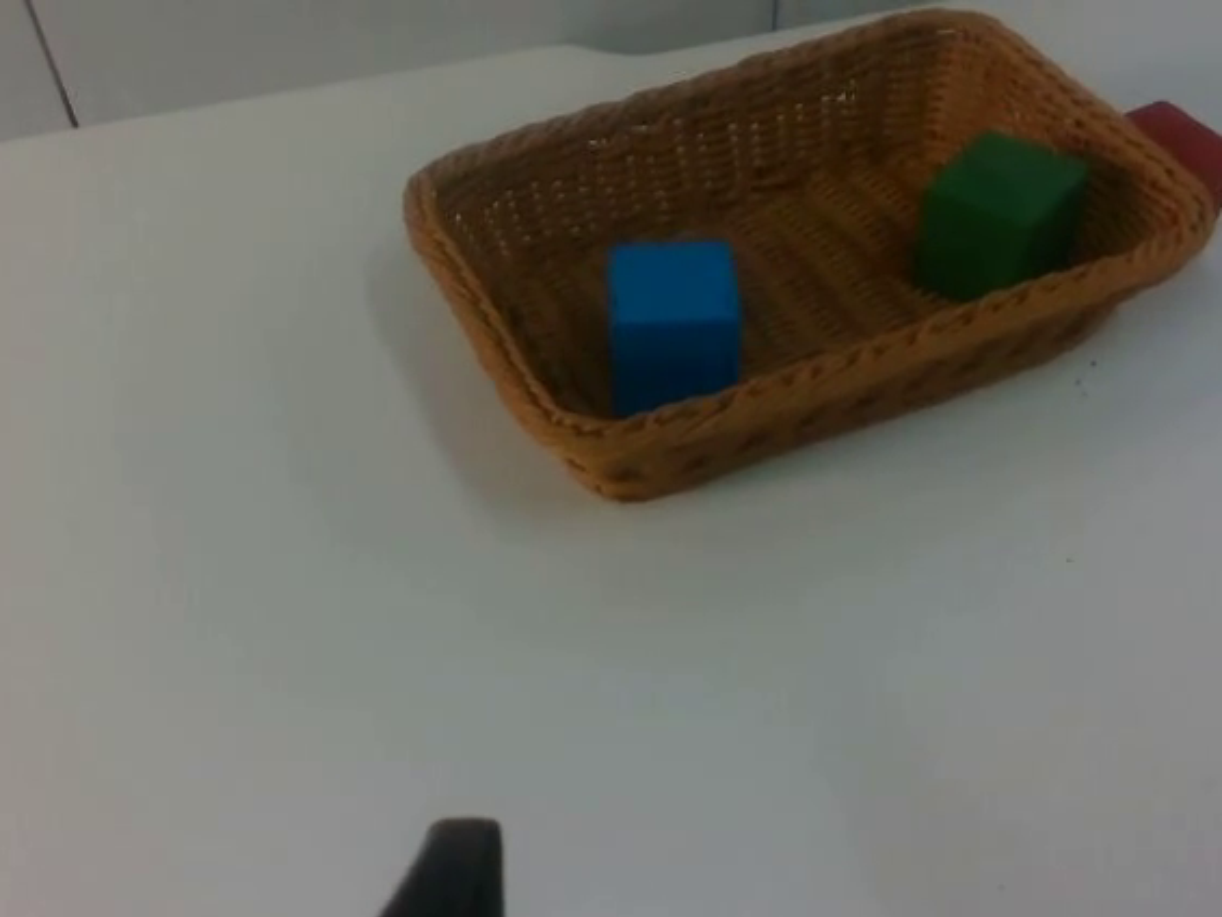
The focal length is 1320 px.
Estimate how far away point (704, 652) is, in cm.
47.7
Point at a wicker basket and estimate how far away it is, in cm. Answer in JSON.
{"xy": [801, 152], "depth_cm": 62.3}
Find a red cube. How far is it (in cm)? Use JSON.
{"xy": [1175, 130], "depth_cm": 58.0}
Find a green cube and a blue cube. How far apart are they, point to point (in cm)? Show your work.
Green cube: pixel (1002, 206), depth ≈ 52.9 cm
Blue cube: pixel (675, 301), depth ≈ 50.6 cm
Offset across the image ≈ 13.7 cm
Depth offset = 52.9 − 50.6 = 2.3 cm
Distance = √(offset across the image² + depth offset²) = √(13.7² + 2.3²) = 13.9 cm
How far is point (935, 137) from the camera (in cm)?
63.1
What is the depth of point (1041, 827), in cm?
42.7
